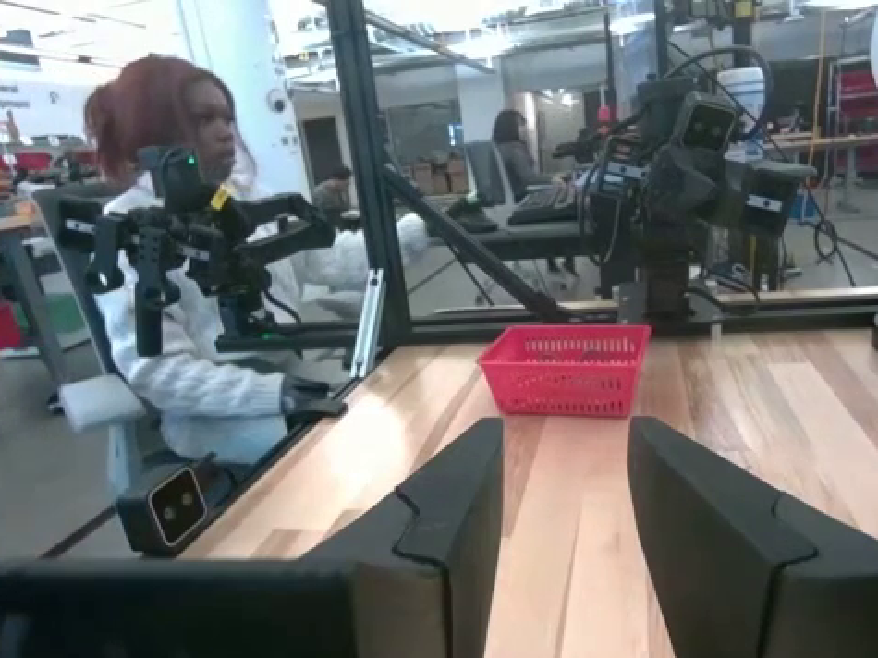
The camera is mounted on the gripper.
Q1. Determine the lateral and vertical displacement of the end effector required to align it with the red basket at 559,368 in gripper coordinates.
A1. right by 1.2 in and down by 6.3 in

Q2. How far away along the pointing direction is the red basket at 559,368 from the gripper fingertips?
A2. about 15.7 in

